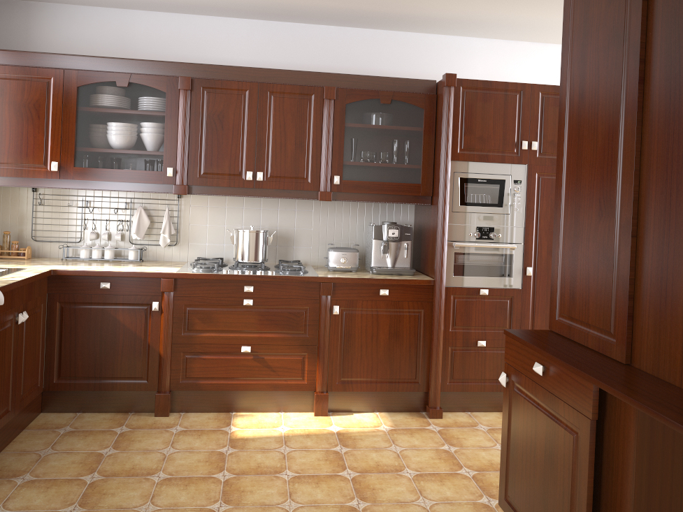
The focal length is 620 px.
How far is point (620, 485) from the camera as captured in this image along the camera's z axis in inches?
68.4

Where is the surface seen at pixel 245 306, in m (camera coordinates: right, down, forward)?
(-0.56, 0.29, 3.61)

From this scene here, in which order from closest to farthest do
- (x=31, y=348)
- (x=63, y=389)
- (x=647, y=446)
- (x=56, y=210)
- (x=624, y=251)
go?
(x=647, y=446) → (x=624, y=251) → (x=31, y=348) → (x=63, y=389) → (x=56, y=210)

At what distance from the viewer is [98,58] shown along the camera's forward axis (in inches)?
138

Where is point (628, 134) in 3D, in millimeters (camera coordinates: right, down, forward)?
(878, -372, 1866)

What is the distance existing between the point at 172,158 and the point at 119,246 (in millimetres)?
817

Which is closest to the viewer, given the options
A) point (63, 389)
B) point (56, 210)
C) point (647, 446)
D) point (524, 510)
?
point (647, 446)

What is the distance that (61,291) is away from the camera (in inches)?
136

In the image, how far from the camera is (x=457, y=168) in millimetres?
3698

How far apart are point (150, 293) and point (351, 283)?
115cm

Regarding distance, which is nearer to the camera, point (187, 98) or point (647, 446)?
point (647, 446)

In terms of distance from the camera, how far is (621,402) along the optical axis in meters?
1.73

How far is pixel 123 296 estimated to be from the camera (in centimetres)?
351

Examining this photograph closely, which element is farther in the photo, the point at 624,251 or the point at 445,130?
the point at 445,130

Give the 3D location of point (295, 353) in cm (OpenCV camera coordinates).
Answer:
(-27, 56, 367)

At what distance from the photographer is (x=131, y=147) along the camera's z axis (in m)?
3.56

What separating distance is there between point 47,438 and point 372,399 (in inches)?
69.2

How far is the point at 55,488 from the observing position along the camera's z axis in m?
2.68

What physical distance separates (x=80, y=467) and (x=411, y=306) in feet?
6.31

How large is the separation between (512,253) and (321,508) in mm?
1936

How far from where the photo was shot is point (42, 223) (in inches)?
156

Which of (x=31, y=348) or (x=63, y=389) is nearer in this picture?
(x=31, y=348)

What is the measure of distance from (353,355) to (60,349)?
5.41 feet
